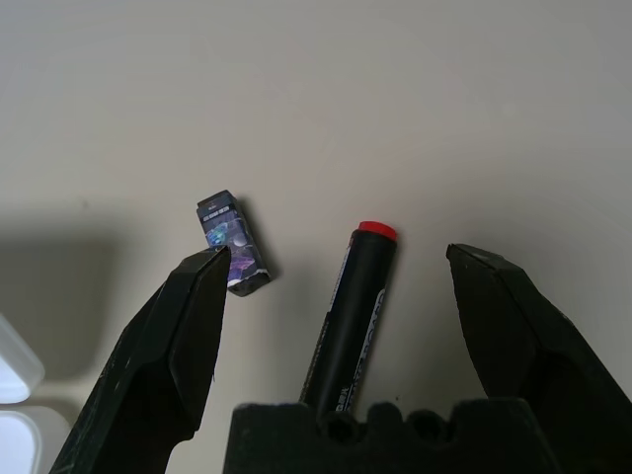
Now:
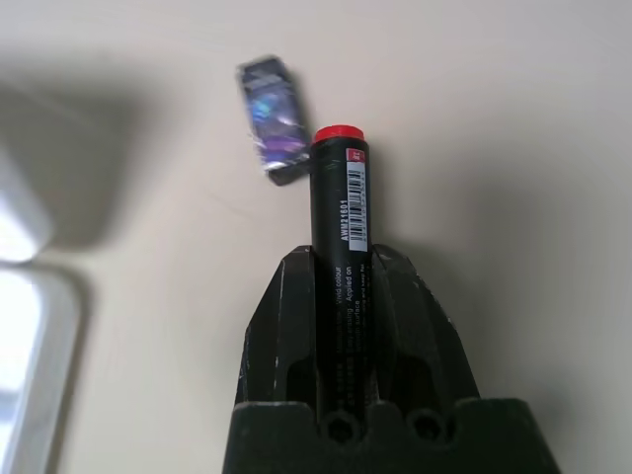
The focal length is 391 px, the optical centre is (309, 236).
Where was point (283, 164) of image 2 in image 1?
[239, 280]
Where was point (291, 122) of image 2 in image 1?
[243, 244]
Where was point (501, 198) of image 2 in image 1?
[433, 281]
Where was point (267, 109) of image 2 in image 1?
[221, 235]
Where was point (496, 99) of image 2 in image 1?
[414, 196]
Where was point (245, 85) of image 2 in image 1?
[202, 217]
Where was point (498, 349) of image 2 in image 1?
hidden
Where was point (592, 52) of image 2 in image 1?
[485, 147]
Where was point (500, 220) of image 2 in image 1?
[435, 301]
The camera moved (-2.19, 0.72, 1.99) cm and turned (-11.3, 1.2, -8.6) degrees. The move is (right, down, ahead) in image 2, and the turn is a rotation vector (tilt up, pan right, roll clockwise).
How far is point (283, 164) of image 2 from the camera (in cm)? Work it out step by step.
Same point in image 1: (239, 280)
Lens distortion: small
With the camera's turn undone = (239, 280) rotated by (11.3, -1.2, 8.6) degrees = (231, 191)
Disparity in x = 231 − 283 = -52 px
Pixels from centre = 231 − 309 = -78 px
Depth = (focal length × move right − pixels from centre × move ahead) / disparity = (391 × (-2.19) − (-78) × 1.99) / (-52) = (-856.29 − (-155.22)) / (-52) = -701.07 / (-52) = 13.5 cm
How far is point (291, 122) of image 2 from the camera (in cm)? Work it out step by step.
Same point in image 1: (243, 244)
Lens distortion: small
With the camera's turn undone = (243, 244) rotated by (11.3, -1.2, 8.6) degrees = (239, 155)
Disparity in x = 239 − 291 = -52 px
Pixels from centre = 239 − 309 = -70 px
Depth = (focal length × move right − pixels from centre × move ahead) / disparity = (391 × (-2.19) − (-70) × 1.99) / (-52) = (-856.29 − (-139.3)) / (-52) = -716.99 / (-52) = 13.8 cm
